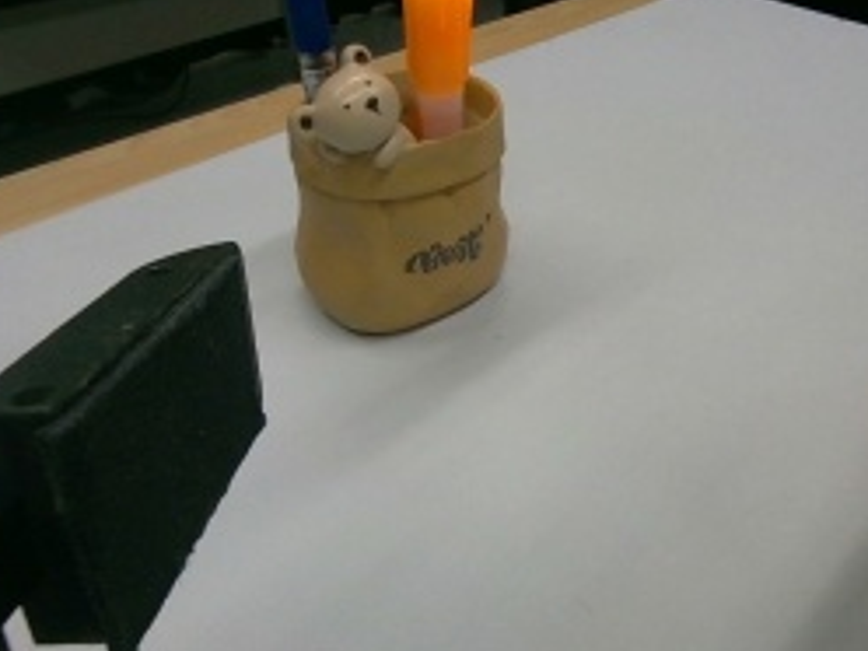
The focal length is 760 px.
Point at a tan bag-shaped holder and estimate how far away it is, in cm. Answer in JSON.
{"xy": [400, 232], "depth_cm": 26.8}
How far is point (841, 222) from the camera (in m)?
0.363
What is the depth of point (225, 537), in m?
0.225
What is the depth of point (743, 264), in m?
0.336
